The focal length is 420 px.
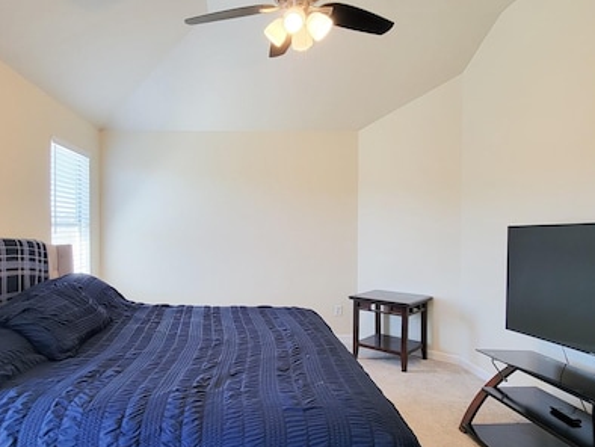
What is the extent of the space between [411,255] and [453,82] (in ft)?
5.52

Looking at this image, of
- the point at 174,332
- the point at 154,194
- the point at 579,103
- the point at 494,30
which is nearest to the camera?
the point at 174,332

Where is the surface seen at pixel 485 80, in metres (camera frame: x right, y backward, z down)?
(1.53, -3.71, -1.17)

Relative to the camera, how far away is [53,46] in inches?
104

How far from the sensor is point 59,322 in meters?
1.93

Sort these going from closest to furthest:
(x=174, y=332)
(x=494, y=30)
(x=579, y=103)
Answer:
1. (x=174, y=332)
2. (x=579, y=103)
3. (x=494, y=30)

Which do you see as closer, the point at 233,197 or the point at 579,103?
the point at 579,103

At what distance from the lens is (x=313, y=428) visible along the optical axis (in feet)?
4.36

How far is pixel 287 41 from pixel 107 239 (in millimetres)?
3115

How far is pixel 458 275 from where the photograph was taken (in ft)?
13.2

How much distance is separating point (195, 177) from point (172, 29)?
5.54 ft

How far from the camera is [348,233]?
4787 mm

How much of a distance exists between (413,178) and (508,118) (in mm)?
1118

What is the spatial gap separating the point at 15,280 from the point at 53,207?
1.10 metres

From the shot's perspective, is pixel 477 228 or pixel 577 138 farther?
pixel 477 228

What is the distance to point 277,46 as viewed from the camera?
246cm

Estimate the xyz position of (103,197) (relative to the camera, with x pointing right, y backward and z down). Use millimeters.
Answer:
(-2163, -4424, -289)

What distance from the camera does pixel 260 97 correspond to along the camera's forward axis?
4.20m

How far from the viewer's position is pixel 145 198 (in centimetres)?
449

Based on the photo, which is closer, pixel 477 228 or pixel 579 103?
pixel 579 103

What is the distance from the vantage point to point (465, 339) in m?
3.90

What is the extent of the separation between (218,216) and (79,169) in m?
1.50

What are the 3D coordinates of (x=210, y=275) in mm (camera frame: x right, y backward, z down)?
(-996, -4588, 592)
